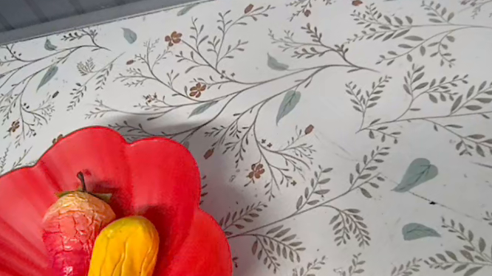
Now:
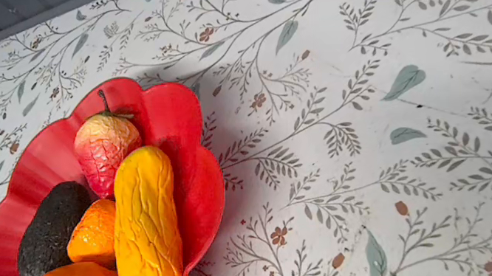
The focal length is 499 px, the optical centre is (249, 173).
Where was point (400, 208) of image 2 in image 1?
out of view
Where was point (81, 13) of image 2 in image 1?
[50, 43]
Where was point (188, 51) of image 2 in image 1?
[175, 104]
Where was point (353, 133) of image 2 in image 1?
[362, 222]
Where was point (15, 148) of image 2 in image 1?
out of view
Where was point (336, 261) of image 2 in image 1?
out of view
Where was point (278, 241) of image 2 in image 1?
out of view
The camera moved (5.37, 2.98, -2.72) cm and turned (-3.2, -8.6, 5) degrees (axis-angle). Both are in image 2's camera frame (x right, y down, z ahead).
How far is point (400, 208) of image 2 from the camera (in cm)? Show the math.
Match in image 1: out of view, so can't triangulate
Estimated depth ≈ 31.0 cm
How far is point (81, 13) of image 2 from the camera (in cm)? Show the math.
Match in image 1: (50, 43)
Lens distortion: small, but non-square pixels can throw off triangulation
Estimated depth ≈ 60.6 cm
